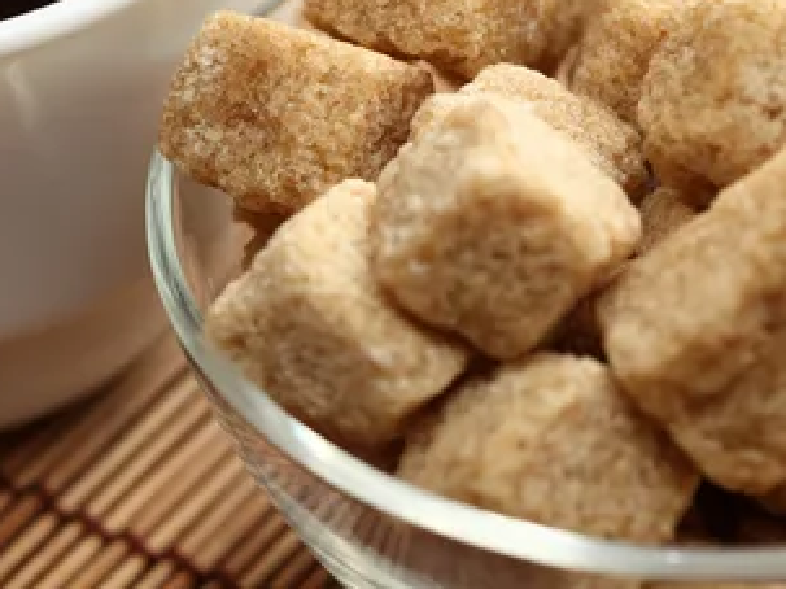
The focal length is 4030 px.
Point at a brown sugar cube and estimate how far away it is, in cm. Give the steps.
Pixel: (553, 452)
Opposite edges: (429, 424), (696, 486)
Size in the image = sqrt((696 - 429)^2 + (486 - 424)^2) = 274 px
Actual size: about 2.1 cm
Distance = focal length * actual size / size in the image = 4030 * 2.1 / 274 = 30.9 cm
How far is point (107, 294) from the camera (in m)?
0.361
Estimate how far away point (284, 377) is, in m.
0.326
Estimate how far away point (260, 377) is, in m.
0.327
